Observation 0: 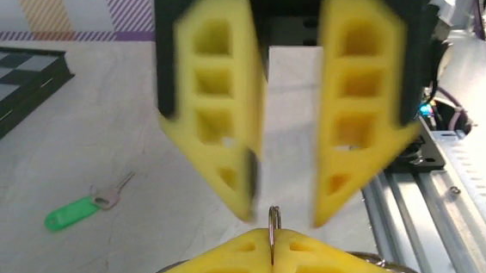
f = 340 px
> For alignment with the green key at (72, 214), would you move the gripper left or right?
Left.
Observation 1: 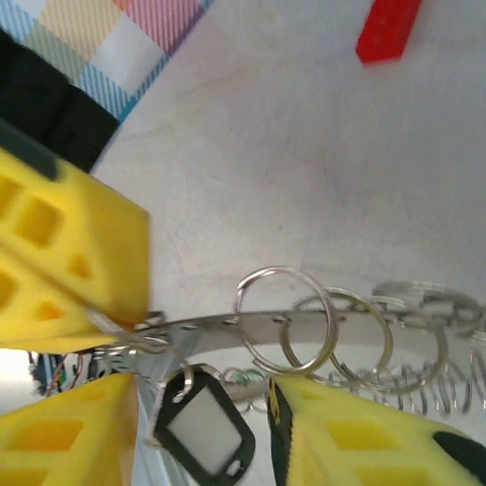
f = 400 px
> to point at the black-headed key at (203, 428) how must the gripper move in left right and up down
Right: 0.0 centimeters; down: 1.3 centimeters.
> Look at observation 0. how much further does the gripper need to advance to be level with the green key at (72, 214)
18.3 centimeters.
